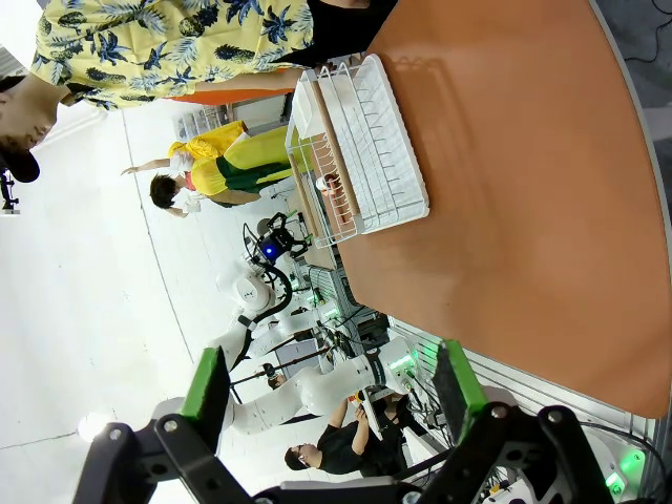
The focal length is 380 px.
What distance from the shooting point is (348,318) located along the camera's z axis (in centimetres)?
230.2

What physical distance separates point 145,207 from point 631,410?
16.453 ft

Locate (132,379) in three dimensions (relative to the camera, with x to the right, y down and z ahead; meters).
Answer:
(-2.513, 1.480, 4.062)

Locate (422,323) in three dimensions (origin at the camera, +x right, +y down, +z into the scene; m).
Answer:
(0.199, 0.149, 0.857)

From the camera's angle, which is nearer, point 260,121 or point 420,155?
point 420,155

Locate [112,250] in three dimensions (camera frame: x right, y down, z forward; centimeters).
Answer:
(-281.3, -11.4, 421.2)

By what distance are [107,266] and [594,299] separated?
4946mm

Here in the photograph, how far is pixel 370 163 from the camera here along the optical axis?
2.795 ft

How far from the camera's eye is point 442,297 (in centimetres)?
72.0

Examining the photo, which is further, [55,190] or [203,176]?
[55,190]

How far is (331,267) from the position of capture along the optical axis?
2.370 metres

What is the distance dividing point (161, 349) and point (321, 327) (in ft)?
8.789

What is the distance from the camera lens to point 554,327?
1.397 ft

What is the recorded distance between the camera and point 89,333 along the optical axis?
13.012ft

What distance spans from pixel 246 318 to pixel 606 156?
102.3 centimetres

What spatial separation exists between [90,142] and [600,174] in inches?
218.91

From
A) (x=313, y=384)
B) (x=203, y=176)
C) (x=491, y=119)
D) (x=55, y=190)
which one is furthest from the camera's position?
(x=55, y=190)

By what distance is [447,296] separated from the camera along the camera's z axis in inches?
27.56

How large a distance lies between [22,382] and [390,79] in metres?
5.385

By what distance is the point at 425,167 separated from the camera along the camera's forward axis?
626 millimetres

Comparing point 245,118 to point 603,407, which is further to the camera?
point 245,118

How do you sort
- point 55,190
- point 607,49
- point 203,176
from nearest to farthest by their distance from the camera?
point 607,49
point 203,176
point 55,190

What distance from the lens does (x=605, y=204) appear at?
0.303 metres
